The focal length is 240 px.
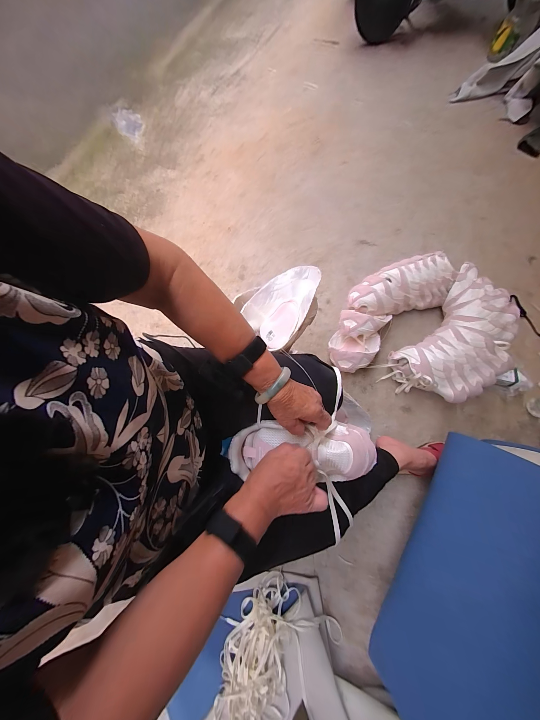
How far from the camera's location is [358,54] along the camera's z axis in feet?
4.932

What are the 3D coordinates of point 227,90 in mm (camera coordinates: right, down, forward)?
(-252, -1602, 1401)

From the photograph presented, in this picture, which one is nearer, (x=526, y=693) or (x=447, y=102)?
(x=526, y=693)

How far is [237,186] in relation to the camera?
45.01 inches

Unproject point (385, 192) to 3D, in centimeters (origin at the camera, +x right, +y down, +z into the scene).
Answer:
(53.1, -77.4, 108.5)

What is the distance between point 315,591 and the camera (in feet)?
2.058

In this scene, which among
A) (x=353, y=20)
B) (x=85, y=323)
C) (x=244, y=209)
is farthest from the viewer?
(x=353, y=20)

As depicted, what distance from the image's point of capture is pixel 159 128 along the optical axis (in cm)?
125.7

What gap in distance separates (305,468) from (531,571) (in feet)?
1.791

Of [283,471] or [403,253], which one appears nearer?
[283,471]

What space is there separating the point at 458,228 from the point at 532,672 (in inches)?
50.86

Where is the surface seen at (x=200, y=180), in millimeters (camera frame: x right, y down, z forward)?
(-344, -892, 1169)

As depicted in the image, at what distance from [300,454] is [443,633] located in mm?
535

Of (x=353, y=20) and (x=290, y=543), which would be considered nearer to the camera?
(x=290, y=543)

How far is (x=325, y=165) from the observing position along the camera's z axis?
3.796ft

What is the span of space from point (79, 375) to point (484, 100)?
227.2cm

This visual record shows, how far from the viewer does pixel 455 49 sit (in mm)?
1483

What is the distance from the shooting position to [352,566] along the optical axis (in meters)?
0.660

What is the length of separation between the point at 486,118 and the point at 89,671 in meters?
2.253

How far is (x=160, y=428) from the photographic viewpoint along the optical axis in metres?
0.261

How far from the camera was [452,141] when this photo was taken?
1.178m

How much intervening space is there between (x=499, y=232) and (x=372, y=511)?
4.060 feet

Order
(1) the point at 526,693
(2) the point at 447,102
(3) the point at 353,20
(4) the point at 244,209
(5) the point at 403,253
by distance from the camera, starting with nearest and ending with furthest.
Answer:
(1) the point at 526,693 → (5) the point at 403,253 → (4) the point at 244,209 → (2) the point at 447,102 → (3) the point at 353,20
